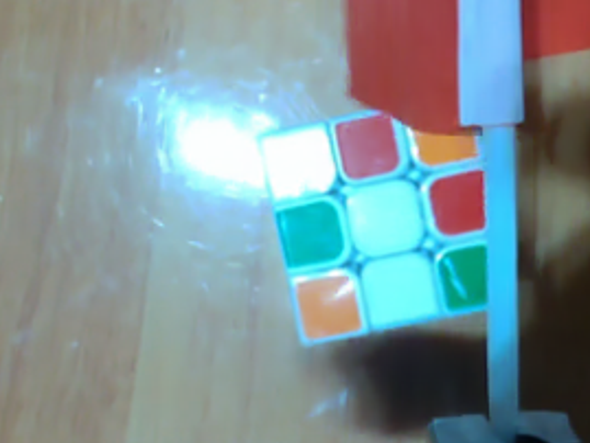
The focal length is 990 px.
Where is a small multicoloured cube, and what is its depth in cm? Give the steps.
Pixel: (373, 183)
Endpoints: (362, 115), (405, 324)
Apparent size = √((405 - 362)² + (324 - 115)²) = 213 px
Physical size ≈ 5.3 cm
Depth = focal length · physical size / apparent size = 990 · 5.3 / 213 = 24.6 cm
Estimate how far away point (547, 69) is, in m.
0.296
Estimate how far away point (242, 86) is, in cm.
30.1
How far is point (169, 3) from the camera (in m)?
0.301
